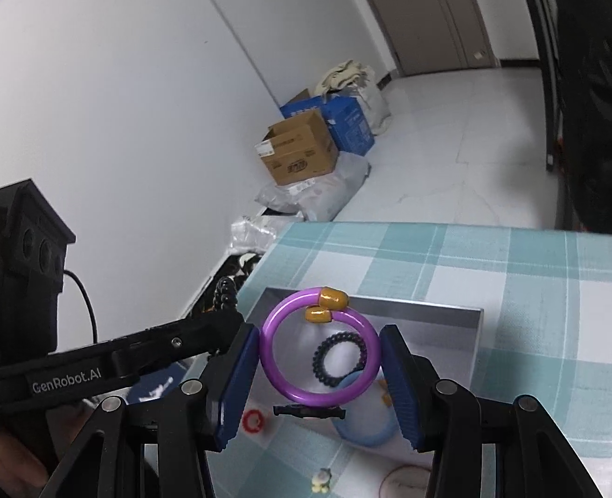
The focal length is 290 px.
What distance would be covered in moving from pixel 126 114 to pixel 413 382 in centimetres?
103.9

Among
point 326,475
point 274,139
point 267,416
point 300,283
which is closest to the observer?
point 326,475

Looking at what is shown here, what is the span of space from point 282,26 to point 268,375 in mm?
1606

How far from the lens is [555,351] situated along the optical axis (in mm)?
140

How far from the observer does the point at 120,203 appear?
31.07 inches

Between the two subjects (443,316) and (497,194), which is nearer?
(443,316)

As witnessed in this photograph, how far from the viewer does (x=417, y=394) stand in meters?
0.070

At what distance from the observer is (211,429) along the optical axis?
0.062 meters

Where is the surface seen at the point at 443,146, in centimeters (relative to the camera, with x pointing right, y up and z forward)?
(59.2, 44.8, 109.6)

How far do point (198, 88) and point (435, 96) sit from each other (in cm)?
139.5

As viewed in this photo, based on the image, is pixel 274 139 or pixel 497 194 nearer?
pixel 497 194

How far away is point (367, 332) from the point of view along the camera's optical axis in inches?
4.45

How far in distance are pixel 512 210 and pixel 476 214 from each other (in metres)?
0.124

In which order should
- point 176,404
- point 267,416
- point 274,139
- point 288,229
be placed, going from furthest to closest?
point 274,139, point 288,229, point 267,416, point 176,404

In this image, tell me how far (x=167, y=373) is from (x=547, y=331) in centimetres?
91.7

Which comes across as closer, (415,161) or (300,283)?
(300,283)

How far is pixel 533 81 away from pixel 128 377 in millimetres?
2164

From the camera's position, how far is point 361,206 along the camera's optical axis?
1063mm

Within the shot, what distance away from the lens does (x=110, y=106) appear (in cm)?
69.2

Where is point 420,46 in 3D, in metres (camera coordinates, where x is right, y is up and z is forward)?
(0.867, 1.601, 1.714)

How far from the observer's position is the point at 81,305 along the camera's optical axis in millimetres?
705

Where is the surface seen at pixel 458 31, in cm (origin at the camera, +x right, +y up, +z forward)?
(109.2, 161.7, 144.0)

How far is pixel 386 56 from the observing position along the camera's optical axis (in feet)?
6.309
